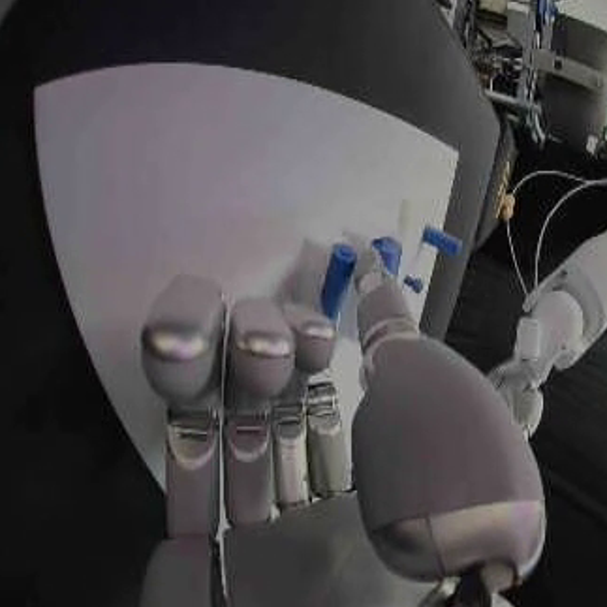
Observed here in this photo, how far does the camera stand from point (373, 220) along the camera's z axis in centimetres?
17.6

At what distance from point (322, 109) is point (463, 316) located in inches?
67.51

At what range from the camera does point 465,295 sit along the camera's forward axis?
164.2cm

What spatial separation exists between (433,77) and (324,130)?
147mm

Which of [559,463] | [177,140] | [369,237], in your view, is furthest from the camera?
[559,463]

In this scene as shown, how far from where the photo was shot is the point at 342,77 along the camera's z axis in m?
0.117

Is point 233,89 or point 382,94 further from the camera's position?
point 382,94

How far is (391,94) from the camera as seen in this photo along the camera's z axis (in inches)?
5.85

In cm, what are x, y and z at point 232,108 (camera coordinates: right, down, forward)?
(-2.9, -6.0, 8.7)

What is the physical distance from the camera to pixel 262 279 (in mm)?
125

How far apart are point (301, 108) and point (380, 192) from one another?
0.280ft

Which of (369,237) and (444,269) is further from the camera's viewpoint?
(444,269)

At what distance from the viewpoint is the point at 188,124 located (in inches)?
3.11

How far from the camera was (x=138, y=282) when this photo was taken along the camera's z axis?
83 millimetres

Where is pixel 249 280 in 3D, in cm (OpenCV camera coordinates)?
(-2.6, -0.9, 11.9)

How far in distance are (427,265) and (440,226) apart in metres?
0.047

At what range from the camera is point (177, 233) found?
0.089m

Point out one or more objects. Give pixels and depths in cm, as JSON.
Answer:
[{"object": "cylinder", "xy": [339, 280], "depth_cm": 13.8}]
